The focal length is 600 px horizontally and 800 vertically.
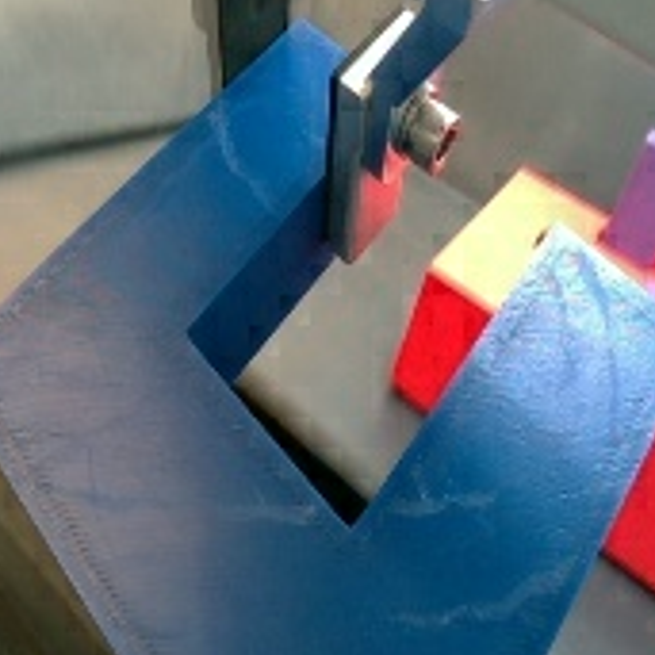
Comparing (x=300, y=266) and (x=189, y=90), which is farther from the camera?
(x=189, y=90)

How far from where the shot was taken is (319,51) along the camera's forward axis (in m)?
0.205

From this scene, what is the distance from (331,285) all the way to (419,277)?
7.8cm

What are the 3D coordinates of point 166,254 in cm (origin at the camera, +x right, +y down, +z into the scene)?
(-4.7, -1.6, 17.0)

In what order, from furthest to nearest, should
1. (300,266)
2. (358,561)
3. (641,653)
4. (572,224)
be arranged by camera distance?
(572,224) → (641,653) → (300,266) → (358,561)

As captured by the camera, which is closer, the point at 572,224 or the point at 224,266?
the point at 224,266

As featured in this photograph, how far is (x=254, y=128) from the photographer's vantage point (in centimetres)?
19.1

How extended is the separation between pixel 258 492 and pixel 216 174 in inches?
3.09

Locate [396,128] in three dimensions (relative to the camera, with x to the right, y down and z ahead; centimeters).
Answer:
(1.9, -4.3, 17.1)

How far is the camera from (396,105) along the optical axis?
0.554 feet

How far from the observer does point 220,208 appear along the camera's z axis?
17.7 cm

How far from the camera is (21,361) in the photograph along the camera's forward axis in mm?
154

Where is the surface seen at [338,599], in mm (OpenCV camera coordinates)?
(2, 45, 135)

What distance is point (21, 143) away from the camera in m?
0.316

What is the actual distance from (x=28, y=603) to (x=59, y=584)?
33 mm

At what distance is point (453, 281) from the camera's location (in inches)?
10.75

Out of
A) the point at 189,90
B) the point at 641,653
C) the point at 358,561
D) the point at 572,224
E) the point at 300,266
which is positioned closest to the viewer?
the point at 358,561

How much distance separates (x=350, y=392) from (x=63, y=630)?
169mm

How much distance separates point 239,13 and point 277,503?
0.118m

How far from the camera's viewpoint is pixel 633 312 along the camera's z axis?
0.566 feet

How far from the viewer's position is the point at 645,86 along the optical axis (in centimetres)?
49.7

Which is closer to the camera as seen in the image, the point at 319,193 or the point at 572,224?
the point at 319,193
